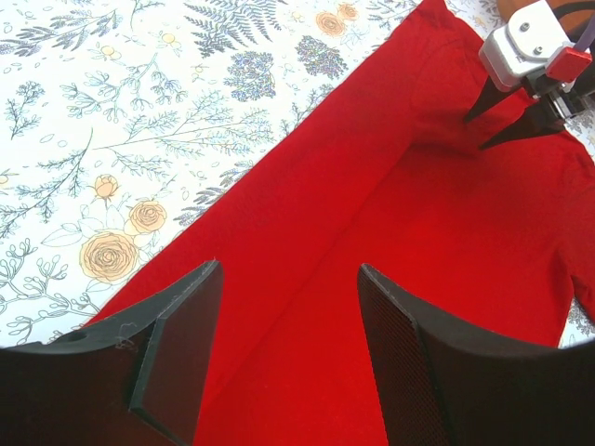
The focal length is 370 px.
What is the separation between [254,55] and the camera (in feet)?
1.23

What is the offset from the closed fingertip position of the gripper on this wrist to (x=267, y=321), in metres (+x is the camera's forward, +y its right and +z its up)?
(0.133, -0.016, -0.055)

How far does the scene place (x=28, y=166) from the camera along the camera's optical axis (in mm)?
267

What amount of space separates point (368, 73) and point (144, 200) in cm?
28.7

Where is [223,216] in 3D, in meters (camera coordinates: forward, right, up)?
(0.299, -0.054, 0.008)

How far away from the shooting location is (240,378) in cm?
26.3

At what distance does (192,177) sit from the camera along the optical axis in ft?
1.00

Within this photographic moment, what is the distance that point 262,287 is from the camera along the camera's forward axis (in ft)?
0.95

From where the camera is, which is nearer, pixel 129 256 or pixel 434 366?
pixel 434 366

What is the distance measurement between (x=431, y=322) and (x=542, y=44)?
0.871 ft

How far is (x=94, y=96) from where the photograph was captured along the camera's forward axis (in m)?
0.30

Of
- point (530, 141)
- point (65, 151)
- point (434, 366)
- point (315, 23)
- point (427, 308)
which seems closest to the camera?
point (434, 366)

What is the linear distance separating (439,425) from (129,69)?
35.4 cm

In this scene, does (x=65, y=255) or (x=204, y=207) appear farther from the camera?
(x=204, y=207)

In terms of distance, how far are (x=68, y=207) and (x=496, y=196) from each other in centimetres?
42.8

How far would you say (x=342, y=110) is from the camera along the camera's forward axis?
382mm

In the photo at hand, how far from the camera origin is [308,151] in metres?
0.35

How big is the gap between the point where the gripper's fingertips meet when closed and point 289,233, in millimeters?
164

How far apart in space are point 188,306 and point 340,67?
1.240 ft

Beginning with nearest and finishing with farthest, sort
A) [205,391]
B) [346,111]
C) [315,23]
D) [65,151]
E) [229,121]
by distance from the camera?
[205,391] < [65,151] < [229,121] < [346,111] < [315,23]

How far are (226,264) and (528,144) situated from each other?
1.395 ft

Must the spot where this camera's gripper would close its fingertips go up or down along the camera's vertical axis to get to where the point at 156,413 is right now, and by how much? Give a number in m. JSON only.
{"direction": "down", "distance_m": 0.024}

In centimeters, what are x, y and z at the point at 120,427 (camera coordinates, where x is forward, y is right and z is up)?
(6.8, -3.2, -3.8)

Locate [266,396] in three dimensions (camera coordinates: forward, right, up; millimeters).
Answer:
(265, -17, -124)

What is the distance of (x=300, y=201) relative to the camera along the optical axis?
32.7 cm

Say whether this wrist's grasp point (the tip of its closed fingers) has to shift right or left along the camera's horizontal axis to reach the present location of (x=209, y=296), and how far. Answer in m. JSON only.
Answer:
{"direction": "left", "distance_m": 0.027}

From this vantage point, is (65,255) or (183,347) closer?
(183,347)
